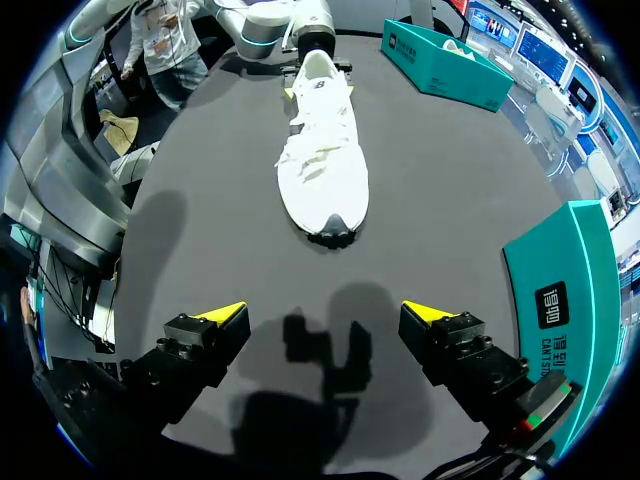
(1) What's the spatial distance between the sneaker at (322, 150) and the spot at (367, 62)? Answer in centimetres. No need to be exact.
Solution: 52 centimetres.
(2) i need the depth for the sneaker at (322, 150)
Answer in centimetres. No need to be exact.
Solution: 21 centimetres.
(3) How far off is the spot at (216, 213) from the spot at (386, 334)? Answer in centimetres. No need to be exact.
Solution: 26 centimetres.
(4) In terms of depth, which comes first from the camera: the spot at (320, 333) or the spot at (407, 153)?
Solution: The spot at (320, 333).
(5) does the spot at (216, 213) exceed 40 centimetres in distance from the camera
Solution: No.
